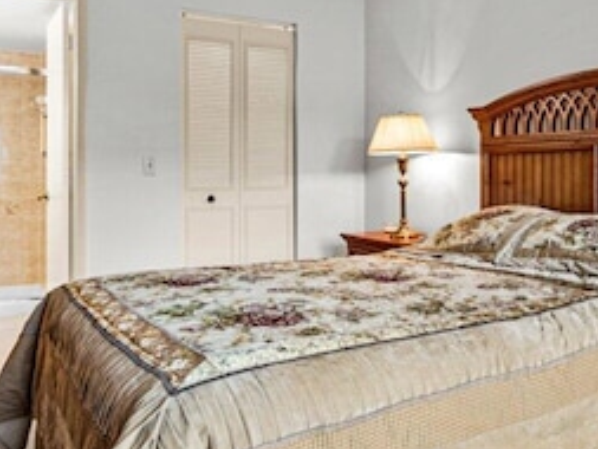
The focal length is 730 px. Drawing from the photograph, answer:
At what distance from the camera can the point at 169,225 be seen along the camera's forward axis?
4717 millimetres

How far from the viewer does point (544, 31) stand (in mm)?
3540

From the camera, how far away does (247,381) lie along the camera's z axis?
159 cm

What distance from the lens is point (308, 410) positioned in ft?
5.22

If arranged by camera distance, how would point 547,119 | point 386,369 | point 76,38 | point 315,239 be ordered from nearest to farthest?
point 386,369 → point 547,119 → point 76,38 → point 315,239

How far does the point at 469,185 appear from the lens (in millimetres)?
4173

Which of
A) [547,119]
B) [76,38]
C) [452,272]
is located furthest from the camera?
[76,38]

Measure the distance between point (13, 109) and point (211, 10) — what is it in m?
3.64

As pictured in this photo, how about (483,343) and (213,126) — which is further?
(213,126)

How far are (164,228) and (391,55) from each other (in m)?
1.87

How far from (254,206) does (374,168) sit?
895 millimetres

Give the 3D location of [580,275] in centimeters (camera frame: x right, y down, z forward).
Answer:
(101, 18, 256)

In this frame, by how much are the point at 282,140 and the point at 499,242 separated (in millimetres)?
2403

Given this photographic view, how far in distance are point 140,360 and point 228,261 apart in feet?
10.4

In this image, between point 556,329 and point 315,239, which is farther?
point 315,239

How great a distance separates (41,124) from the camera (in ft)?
25.2

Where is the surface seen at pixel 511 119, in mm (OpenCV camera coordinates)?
(1121, -552, 3710)

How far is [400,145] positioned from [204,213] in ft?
4.63

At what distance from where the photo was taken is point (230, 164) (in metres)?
4.92

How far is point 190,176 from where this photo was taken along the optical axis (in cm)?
479

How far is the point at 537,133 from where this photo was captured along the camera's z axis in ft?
11.5

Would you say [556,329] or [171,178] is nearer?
[556,329]

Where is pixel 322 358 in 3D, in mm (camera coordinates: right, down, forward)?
(61, 294, 1701)
